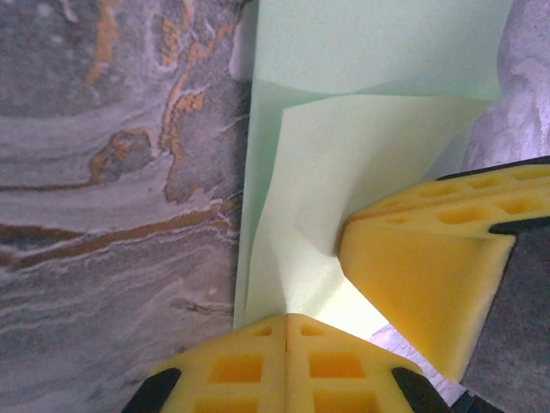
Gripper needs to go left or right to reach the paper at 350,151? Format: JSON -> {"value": "right"}
